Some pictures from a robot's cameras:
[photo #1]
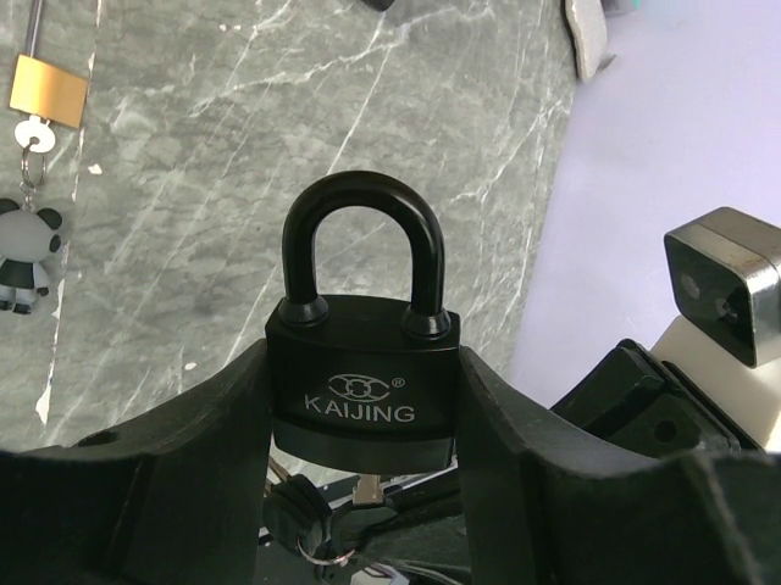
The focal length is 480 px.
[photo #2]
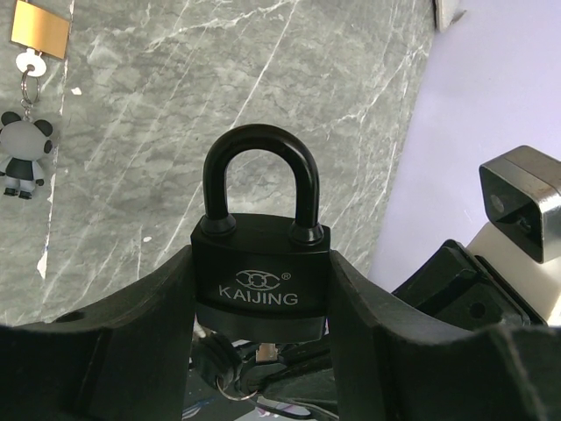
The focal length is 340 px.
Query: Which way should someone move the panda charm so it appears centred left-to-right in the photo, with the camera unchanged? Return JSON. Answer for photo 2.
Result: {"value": "right"}
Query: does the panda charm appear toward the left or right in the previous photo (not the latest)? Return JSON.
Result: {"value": "left"}
